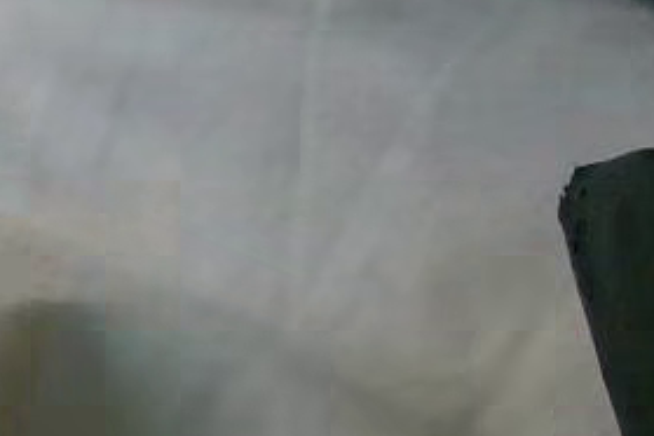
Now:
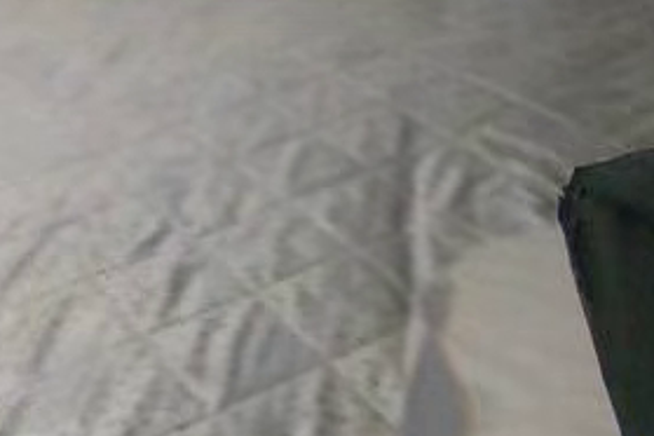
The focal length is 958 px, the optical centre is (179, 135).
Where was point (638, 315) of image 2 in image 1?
on the gripper
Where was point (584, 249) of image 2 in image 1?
on the gripper
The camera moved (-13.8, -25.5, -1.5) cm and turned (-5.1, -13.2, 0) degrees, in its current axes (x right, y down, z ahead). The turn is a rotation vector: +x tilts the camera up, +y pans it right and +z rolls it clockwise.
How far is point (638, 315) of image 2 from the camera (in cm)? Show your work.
Match in image 1: it moves with the camera, so can't triangulate
Depth by eye ≈ 8.9 cm
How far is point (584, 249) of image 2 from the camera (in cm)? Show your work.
Match in image 1: it moves with the camera, so can't triangulate
Depth by eye ≈ 10.1 cm
